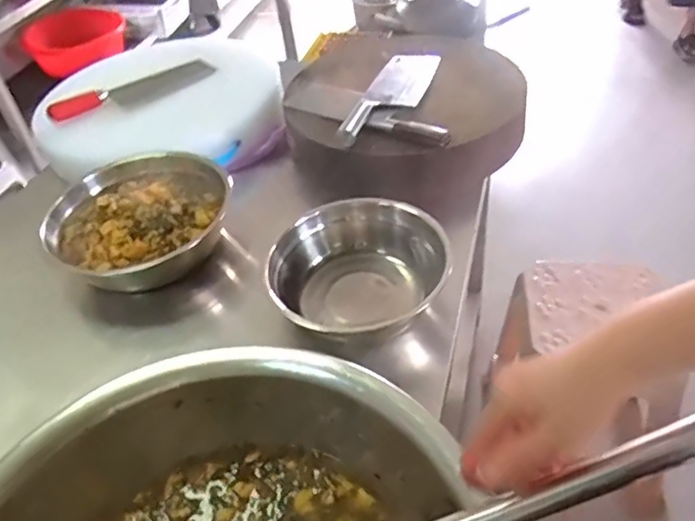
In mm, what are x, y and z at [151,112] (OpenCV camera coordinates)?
(-368, -277, 1113)

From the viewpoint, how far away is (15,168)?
224.6 centimetres

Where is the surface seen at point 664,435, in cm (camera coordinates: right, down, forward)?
(20.5, 11.3, 38.4)

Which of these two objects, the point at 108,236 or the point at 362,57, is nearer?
the point at 108,236

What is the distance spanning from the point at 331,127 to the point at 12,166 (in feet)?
5.976

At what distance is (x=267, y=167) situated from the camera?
3.448ft

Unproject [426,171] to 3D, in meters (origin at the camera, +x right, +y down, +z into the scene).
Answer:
(0.132, -0.149, 1.000)

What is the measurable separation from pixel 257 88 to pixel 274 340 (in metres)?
0.507

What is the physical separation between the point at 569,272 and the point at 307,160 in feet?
1.904

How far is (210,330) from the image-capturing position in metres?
0.913

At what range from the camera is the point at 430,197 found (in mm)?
1006

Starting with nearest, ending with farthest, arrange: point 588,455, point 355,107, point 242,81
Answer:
point 588,455
point 355,107
point 242,81

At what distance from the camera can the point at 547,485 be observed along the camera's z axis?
0.406 meters

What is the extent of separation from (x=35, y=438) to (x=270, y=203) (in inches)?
23.99

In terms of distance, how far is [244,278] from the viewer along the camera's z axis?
960 mm

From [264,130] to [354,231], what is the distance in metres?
0.366

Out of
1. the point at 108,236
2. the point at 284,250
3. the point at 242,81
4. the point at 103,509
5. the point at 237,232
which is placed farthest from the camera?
the point at 242,81

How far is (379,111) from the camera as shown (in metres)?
0.937

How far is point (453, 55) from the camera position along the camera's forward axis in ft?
3.425

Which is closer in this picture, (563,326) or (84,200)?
(84,200)

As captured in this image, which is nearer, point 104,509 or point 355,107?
point 104,509

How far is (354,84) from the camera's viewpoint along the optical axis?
3.594ft

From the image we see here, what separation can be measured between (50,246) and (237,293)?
27.9 centimetres
